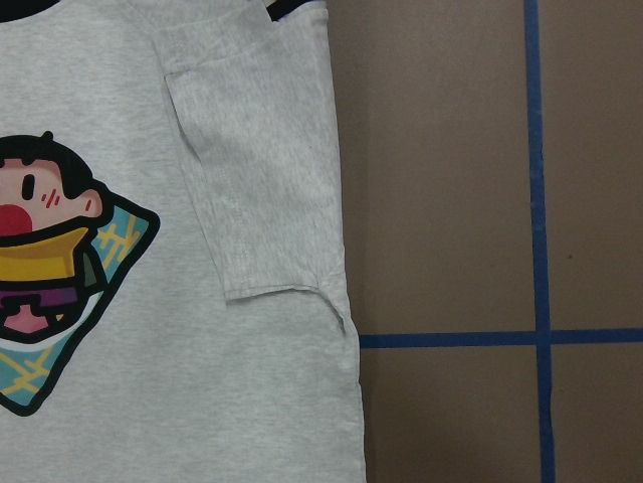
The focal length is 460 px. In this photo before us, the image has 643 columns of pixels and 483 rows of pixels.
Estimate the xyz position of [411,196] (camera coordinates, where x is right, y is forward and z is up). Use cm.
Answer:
(6.4, 33.8, 3.2)

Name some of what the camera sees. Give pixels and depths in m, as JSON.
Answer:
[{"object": "folded sleeve", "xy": [261, 191], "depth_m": 0.337}]

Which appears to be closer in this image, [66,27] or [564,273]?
[564,273]

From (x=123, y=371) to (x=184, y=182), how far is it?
0.148 m

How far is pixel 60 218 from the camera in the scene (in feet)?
1.157

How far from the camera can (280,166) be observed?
0.334m

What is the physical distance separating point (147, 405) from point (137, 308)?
0.071 meters

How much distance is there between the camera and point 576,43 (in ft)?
1.095

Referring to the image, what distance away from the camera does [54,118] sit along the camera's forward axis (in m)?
0.355

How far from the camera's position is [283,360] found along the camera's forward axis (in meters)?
0.337

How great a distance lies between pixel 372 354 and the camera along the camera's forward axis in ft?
1.105

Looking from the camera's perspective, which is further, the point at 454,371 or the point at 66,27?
the point at 66,27

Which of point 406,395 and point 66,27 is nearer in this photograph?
point 406,395

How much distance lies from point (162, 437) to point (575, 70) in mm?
401

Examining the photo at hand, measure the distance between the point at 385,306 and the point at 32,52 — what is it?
1.089ft

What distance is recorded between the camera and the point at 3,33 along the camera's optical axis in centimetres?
35.8

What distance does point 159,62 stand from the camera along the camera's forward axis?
35.2 centimetres

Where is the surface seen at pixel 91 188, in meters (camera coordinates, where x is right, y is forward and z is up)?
(-0.175, 0.352, 0.039)
